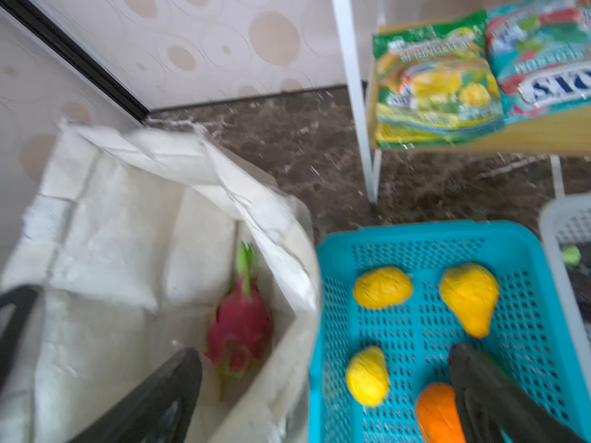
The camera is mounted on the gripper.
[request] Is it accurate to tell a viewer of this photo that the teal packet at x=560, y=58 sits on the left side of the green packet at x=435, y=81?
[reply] no
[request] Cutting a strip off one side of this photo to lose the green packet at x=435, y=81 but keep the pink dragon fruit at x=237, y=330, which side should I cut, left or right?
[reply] right
